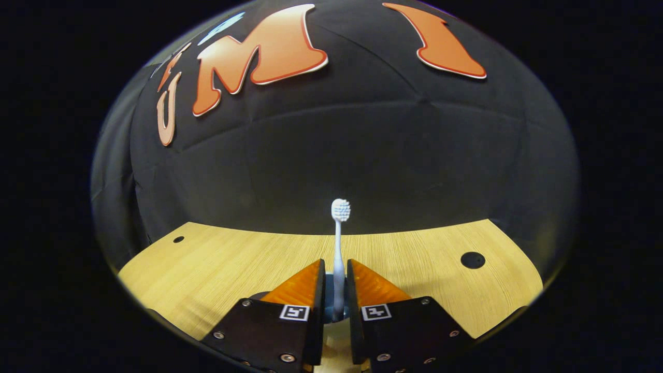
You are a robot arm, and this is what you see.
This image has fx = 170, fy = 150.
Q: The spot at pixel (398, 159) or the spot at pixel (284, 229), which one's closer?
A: The spot at pixel (398, 159).
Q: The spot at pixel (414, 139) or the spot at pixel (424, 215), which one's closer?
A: The spot at pixel (414, 139).
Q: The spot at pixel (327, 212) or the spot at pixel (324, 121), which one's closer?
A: The spot at pixel (324, 121).
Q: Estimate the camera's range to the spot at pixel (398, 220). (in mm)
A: Roughly 337 mm.
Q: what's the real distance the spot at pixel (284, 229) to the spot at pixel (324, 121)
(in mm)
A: Roughly 307 mm.
